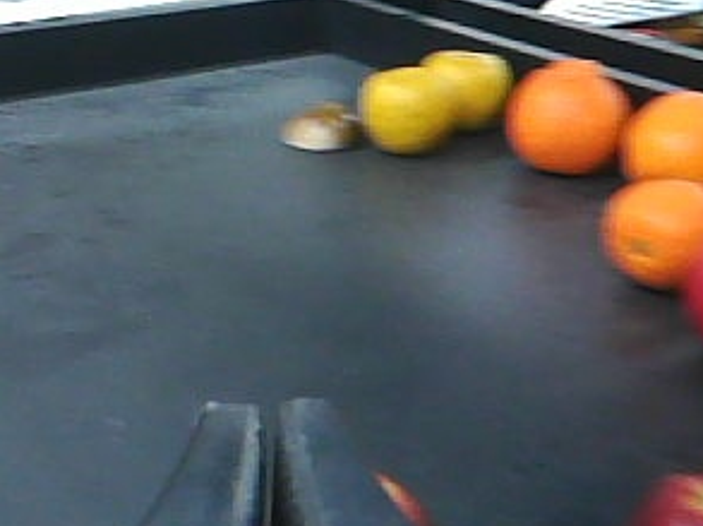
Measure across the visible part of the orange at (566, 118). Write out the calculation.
Actual size ≈ 9.5 cm
Opposite edges: (563, 174), (571, 61)
Size in the image = √((571 − 563)² + (174 − 61)²) = 113 px
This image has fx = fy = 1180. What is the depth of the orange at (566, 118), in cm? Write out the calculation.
Distance = focal length × actual size / size in the image = 1180 × 9.5 / 113 = 99.2 cm
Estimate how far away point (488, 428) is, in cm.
64.4
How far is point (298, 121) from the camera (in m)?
1.113
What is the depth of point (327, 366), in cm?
71.1
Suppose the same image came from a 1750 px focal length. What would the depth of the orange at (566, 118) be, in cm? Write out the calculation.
Distance = focal length × actual size / size in the image = 1750 × 9.5 / 113 = 147.1 cm
